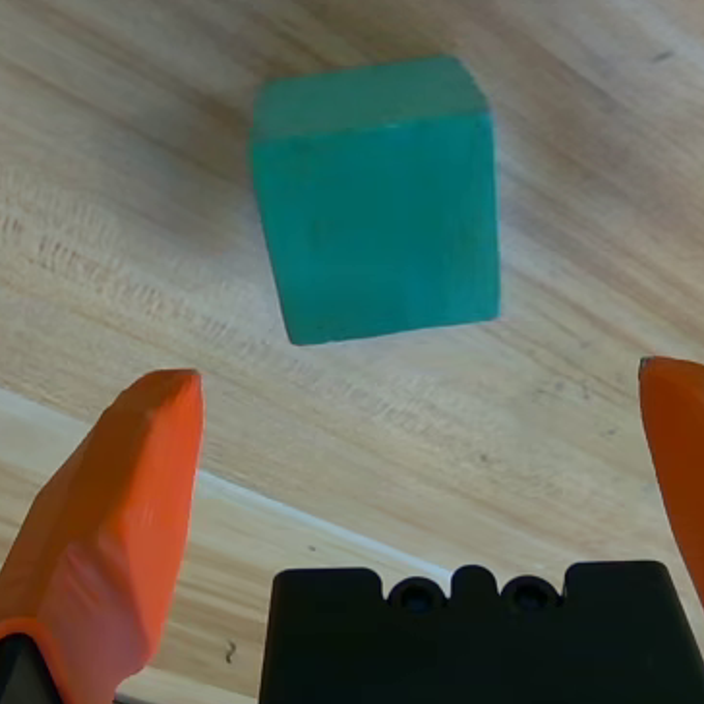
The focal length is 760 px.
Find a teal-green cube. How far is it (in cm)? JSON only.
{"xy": [374, 180], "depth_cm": 12.7}
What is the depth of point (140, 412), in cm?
11.5
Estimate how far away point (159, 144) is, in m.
0.163
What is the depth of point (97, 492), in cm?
10.1
